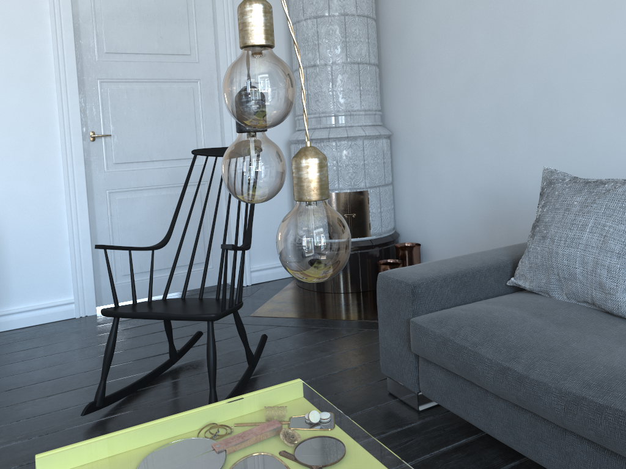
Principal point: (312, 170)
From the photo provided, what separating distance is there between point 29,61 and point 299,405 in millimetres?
8882

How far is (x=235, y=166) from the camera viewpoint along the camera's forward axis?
583mm

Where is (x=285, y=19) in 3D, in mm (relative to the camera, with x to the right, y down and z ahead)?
(-208, -1124, 4016)

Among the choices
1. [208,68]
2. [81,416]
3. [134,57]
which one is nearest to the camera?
[81,416]

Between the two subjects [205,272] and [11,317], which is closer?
[205,272]

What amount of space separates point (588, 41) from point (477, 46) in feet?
2.27

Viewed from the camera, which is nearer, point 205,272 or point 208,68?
point 205,272

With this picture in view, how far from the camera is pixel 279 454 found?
9862 mm

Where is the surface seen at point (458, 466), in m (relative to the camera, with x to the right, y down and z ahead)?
(0.44, 0.89, 1.61)

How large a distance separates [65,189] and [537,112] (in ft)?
9.02

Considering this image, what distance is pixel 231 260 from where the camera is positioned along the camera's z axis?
3.85m

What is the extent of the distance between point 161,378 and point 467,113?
7.14 ft

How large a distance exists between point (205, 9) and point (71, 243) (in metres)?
1.80

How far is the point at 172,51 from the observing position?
368 centimetres

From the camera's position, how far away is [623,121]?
2.36m

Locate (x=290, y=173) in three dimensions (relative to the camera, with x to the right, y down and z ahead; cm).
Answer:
(-17, 2, 406)

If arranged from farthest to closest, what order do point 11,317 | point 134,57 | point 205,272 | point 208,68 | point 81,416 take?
1. point 208,68
2. point 134,57
3. point 11,317
4. point 205,272
5. point 81,416

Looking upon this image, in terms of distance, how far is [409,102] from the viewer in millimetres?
3643

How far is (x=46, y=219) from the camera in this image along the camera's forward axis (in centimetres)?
328

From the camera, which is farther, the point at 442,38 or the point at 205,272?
the point at 442,38

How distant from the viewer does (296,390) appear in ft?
34.0

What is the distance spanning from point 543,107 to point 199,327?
86.0 inches

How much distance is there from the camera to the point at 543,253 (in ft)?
6.32
